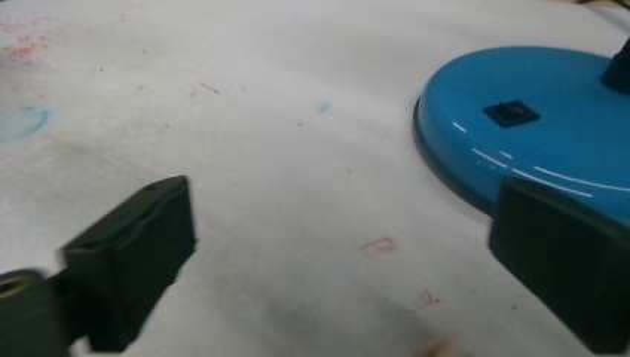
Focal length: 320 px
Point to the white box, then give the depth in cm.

White box not visible

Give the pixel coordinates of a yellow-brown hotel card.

Not in this picture

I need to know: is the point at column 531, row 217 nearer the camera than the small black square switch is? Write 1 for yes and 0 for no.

1

